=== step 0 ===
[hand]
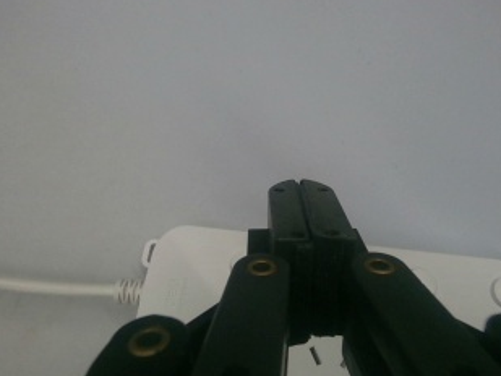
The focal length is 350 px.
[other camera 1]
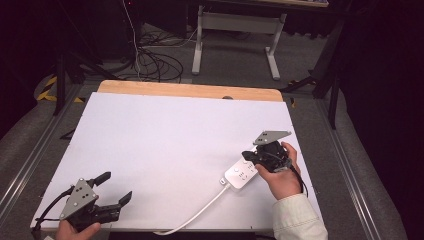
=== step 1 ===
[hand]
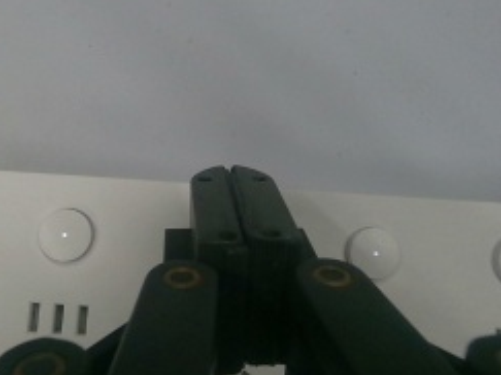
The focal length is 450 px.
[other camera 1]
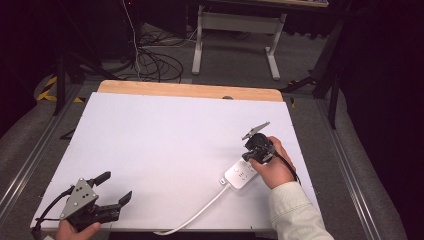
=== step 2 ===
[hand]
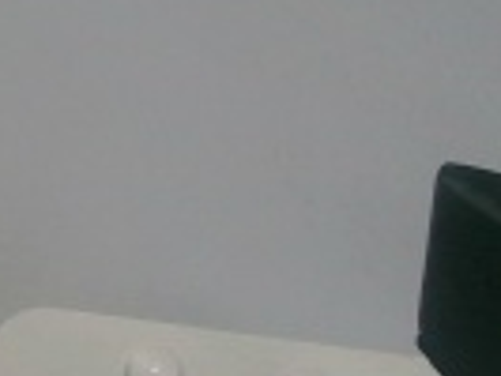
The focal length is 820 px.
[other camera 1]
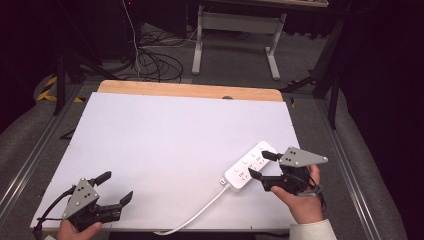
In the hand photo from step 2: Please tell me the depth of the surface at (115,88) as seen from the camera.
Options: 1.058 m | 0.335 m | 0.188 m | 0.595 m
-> 0.335 m
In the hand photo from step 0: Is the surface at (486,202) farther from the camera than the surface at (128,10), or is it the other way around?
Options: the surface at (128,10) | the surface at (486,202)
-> the surface at (128,10)
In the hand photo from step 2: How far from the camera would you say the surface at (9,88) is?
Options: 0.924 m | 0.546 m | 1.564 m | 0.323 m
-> 0.323 m
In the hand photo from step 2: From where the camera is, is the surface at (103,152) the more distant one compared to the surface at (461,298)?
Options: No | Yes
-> Yes
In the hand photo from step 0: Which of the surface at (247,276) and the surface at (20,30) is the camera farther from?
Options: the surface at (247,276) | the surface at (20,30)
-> the surface at (20,30)
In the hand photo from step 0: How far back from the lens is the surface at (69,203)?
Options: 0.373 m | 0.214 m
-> 0.214 m
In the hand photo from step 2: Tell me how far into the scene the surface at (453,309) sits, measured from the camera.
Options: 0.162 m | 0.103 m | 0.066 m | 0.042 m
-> 0.103 m
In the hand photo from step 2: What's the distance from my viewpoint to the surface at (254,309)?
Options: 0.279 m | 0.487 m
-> 0.279 m
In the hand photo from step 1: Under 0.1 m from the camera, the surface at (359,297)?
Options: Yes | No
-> Yes
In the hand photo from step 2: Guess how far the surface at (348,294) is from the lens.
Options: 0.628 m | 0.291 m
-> 0.291 m
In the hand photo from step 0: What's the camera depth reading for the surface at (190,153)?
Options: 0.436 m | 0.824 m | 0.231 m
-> 0.231 m
